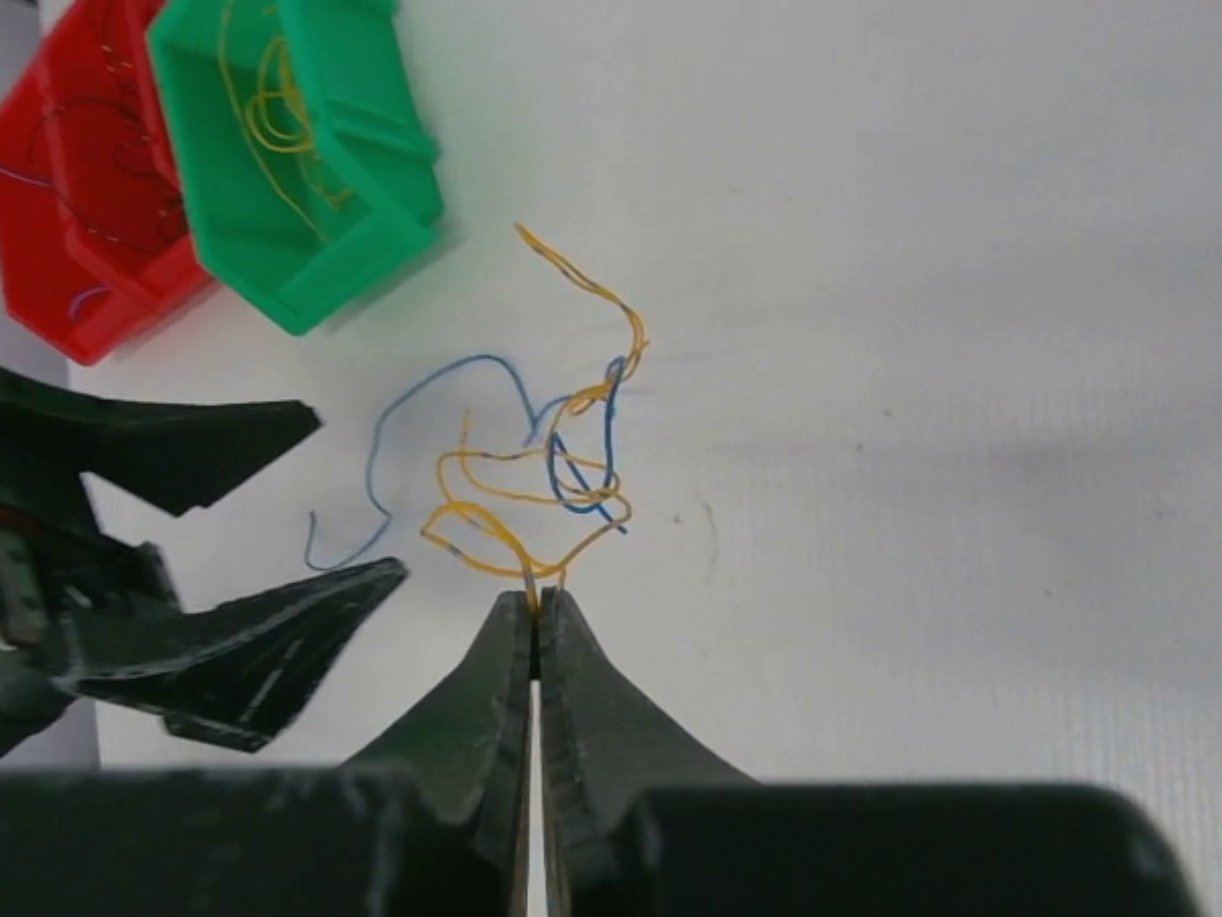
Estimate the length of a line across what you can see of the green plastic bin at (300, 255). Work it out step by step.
Real size ≈ 13.5 cm
Opposite edges: (183, 179), (421, 124)
Size in the image = √((421 - 183)² + (179 - 124)²) = 244 px
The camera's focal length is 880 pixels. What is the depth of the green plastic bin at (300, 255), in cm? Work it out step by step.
Depth = focal length · real size / size in the image = 880 · 13.5 / 244 = 48.7 cm
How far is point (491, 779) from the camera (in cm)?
7.0
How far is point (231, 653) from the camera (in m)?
0.289
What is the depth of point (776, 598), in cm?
36.1
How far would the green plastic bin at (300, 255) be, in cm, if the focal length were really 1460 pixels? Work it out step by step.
Depth = focal length · real size / size in the image = 1460 · 13.5 / 244 = 80.8 cm
